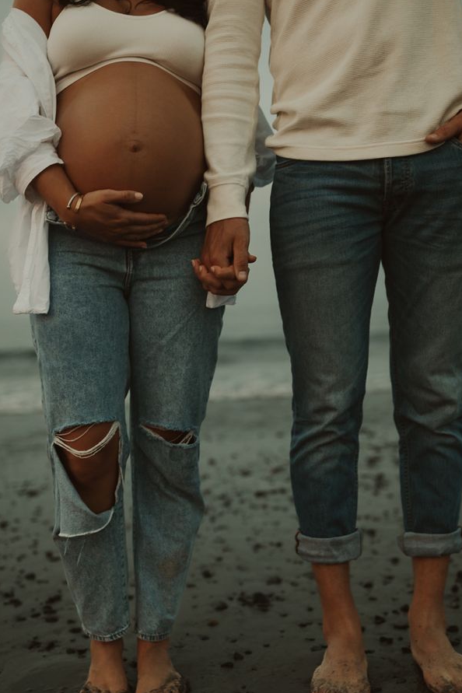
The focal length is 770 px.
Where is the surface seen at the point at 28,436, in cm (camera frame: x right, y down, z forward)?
(-161, 72, 613)

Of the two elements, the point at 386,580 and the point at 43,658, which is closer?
the point at 43,658

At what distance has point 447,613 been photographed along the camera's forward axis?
2501 mm

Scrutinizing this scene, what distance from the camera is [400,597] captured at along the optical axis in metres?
2.64

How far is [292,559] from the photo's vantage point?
3047 millimetres

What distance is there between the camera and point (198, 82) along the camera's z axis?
205 centimetres

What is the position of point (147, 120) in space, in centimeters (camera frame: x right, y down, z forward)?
(-20, -55, 187)

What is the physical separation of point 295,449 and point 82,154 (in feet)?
3.06

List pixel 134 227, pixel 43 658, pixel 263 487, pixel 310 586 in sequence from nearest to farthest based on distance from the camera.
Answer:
1. pixel 134 227
2. pixel 43 658
3. pixel 310 586
4. pixel 263 487

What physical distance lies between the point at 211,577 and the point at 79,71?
185cm

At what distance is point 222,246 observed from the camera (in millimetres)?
1887

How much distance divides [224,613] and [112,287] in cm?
126

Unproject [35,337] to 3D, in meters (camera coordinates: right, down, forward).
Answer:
(-0.49, -0.02, 1.93)

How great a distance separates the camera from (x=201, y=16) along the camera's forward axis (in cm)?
202

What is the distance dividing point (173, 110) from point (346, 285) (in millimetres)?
619

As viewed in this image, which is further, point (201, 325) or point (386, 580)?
point (386, 580)

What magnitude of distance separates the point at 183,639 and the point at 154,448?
2.63ft

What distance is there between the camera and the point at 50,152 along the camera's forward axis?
185 cm

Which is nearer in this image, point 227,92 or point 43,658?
point 227,92

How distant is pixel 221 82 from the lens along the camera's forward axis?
1.93 meters

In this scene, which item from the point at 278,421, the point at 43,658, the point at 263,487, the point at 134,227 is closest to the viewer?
the point at 134,227

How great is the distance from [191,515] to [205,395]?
323 mm

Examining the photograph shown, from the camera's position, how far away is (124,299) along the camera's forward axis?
1981 mm
